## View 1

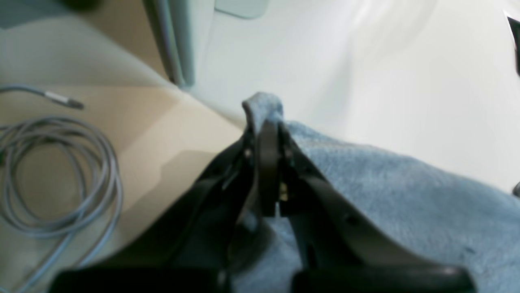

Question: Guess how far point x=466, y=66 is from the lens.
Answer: 27.8 cm

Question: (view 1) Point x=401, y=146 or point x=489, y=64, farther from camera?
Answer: Point x=489, y=64

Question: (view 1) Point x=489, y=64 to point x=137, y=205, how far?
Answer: 44.6 cm

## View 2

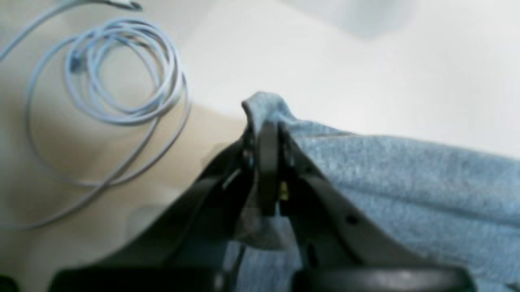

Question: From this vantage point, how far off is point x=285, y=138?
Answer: 10.6 cm

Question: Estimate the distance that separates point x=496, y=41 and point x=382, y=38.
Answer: 9.8 cm

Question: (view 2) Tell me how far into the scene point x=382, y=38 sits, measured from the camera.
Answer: 19.6 cm

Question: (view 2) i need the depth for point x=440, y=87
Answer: 18.8 cm

